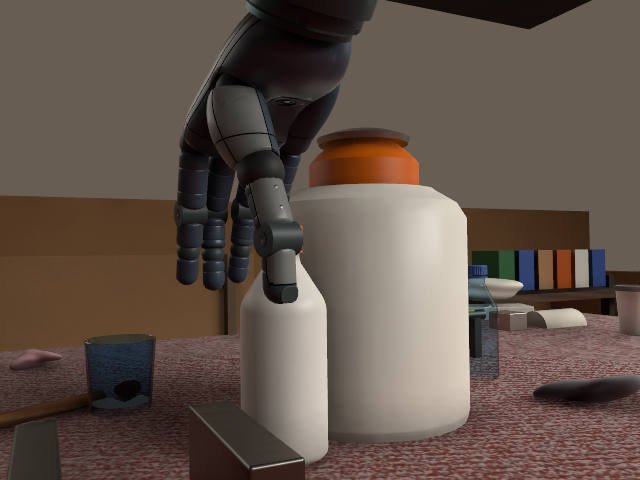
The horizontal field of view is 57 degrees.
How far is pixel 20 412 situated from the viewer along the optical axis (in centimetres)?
54.7

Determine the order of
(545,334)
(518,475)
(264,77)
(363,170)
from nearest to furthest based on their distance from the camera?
(264,77), (518,475), (363,170), (545,334)

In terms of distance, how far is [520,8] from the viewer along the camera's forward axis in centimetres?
313.8

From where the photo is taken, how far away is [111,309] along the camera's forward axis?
1.77m

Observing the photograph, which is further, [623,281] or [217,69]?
[623,281]

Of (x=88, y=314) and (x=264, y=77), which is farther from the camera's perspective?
(x=88, y=314)

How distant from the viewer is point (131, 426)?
53.8 centimetres

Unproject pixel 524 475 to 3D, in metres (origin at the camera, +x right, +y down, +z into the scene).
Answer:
(0.144, 0.166, 0.410)

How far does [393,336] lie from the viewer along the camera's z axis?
48.5 cm

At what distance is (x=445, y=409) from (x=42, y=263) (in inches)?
59.07

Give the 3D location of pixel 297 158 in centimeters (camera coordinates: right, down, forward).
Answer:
(-1.4, -5.0, 35.8)

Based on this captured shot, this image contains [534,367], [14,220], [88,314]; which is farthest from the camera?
[14,220]

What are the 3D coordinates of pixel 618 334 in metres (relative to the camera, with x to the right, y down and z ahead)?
(0.553, 0.175, 1.080)

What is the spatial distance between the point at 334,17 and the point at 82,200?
1934 mm

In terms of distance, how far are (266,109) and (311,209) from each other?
0.23 metres

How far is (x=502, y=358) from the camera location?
2.803 feet

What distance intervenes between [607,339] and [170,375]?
2.446 ft

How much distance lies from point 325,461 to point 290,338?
3.95 inches

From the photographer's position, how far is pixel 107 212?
2.04 m

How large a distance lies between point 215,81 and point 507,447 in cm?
36.4

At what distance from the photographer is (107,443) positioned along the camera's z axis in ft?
1.61

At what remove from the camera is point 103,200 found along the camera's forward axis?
6.681 feet

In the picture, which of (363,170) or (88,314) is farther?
(88,314)
